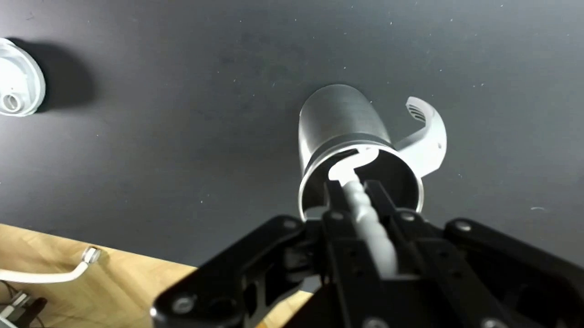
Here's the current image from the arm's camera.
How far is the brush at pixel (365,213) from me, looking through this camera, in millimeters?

139 millimeters.

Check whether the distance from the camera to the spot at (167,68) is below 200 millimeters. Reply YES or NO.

NO.

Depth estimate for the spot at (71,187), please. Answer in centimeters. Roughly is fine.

50 centimeters.

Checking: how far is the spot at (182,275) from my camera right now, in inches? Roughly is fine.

59 inches.

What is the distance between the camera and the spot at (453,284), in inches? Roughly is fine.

3 inches.

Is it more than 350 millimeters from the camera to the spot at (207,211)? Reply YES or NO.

YES.

